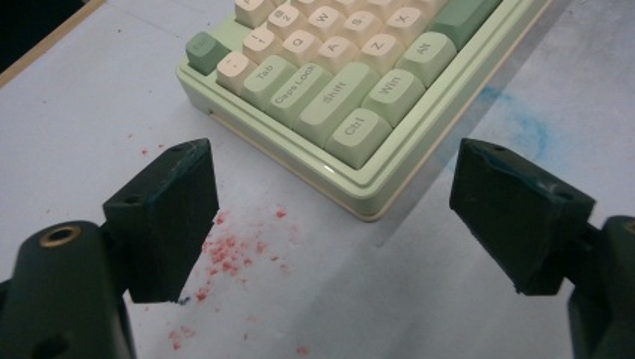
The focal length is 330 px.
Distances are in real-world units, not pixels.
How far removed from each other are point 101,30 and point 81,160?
164 millimetres

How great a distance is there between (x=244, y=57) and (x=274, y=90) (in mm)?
25

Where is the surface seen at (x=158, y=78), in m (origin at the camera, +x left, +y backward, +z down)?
(0.118, -0.239, -0.075)

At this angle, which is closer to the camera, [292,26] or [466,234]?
[466,234]

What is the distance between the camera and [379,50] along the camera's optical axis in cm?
14.1

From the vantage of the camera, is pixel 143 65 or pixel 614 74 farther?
pixel 143 65

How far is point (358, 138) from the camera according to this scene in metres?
0.124

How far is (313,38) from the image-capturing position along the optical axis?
0.516ft

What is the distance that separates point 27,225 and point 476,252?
0.836 feet

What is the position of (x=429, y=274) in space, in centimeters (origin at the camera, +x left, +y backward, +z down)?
(-4.1, -12.1, 3.5)

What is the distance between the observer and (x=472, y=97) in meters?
0.146

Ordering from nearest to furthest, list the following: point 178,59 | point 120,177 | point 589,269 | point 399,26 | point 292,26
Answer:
point 589,269 → point 399,26 → point 292,26 → point 120,177 → point 178,59

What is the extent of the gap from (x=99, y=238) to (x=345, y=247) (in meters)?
0.090

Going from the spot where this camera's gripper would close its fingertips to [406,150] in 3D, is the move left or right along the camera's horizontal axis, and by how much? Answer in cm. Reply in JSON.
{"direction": "right", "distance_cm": 3.0}

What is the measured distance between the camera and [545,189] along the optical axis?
0.071 meters

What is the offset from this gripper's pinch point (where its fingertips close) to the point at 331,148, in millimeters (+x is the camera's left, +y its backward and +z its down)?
(-1, -23, -8)

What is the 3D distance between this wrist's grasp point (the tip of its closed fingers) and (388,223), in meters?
0.043

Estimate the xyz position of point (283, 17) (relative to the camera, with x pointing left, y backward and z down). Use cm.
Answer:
(1.8, -16.7, -8.4)

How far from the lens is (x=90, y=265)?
0.061 metres

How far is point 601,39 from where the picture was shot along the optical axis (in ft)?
0.476

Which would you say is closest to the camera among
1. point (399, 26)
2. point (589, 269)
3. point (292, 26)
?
point (589, 269)

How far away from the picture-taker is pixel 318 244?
0.140 metres

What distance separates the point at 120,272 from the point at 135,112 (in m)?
0.190

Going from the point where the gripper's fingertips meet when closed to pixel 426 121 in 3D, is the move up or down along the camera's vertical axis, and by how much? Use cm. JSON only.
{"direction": "up", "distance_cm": 1.9}

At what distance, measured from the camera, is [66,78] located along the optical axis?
0.928 ft
